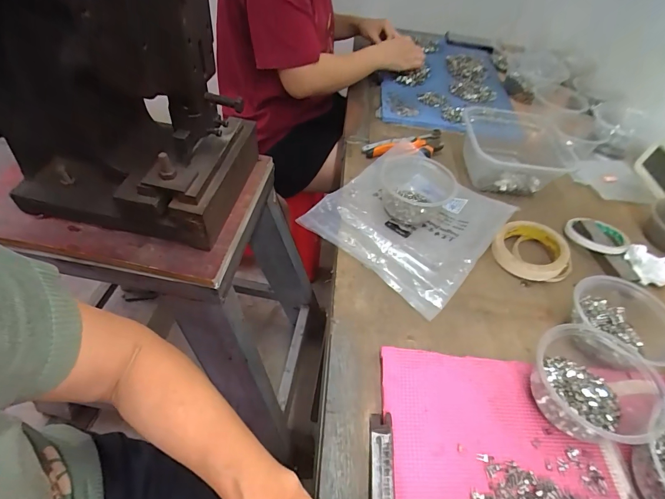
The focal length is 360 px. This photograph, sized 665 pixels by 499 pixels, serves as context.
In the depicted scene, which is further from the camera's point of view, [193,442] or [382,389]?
[382,389]

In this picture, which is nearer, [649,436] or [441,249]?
[649,436]

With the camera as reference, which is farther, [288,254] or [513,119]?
[288,254]

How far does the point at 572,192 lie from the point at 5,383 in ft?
2.532

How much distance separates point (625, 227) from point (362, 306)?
1.675 ft

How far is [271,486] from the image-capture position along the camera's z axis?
0.284 m

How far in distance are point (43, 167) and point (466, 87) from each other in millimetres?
838

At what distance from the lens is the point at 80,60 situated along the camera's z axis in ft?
1.313

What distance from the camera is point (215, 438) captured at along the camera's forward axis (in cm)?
30.5

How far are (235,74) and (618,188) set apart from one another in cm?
81.2

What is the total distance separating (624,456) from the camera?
362mm

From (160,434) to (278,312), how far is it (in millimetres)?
967

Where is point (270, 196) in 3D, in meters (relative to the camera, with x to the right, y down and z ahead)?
(-0.130, -0.110, 0.761)

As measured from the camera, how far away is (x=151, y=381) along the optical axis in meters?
0.321

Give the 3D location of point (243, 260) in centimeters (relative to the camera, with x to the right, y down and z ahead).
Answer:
(-30.5, 4.0, 125.2)

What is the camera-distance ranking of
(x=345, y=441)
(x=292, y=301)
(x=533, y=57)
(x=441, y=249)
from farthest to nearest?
(x=292, y=301) > (x=533, y=57) > (x=441, y=249) > (x=345, y=441)

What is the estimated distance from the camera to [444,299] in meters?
0.470

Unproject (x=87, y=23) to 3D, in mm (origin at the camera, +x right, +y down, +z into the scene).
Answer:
(-236, -218, 351)

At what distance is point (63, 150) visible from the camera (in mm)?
512

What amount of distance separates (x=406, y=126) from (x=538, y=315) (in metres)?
0.433

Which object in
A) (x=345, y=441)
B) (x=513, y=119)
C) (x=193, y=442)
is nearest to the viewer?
(x=193, y=442)

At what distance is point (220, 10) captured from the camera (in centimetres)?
77.5

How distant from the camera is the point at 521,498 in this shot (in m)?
0.323
